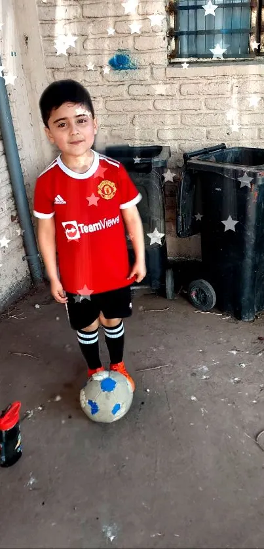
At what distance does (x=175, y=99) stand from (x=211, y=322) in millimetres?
1424

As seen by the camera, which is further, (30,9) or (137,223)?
(30,9)

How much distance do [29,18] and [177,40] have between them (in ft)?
2.92

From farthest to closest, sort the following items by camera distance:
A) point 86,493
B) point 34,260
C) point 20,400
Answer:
point 34,260, point 20,400, point 86,493

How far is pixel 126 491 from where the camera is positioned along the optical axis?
5.16 ft

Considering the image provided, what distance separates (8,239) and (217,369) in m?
1.59

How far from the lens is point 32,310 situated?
112 inches

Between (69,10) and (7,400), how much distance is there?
87.3 inches

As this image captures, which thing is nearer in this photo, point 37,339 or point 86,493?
point 86,493

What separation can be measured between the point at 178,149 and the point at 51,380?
1.70 meters

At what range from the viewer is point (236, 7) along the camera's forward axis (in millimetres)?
2498

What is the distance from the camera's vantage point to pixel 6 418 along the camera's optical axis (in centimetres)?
160

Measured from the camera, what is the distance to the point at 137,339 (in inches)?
96.7

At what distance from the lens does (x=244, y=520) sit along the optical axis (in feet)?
4.76

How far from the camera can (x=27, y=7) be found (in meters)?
2.52

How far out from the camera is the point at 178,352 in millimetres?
2312

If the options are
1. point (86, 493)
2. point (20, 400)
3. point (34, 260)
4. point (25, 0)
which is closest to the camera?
point (86, 493)

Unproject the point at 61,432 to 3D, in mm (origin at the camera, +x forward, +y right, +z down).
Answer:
(1851, -301, 677)

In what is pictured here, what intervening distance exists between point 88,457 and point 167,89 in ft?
7.14

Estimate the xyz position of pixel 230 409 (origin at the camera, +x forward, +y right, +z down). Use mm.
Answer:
(1908, 435, 597)

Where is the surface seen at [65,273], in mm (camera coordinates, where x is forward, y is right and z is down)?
(1742, -267, -5)

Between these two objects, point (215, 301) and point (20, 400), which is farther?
point (215, 301)

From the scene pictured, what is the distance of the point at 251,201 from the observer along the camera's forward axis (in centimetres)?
221
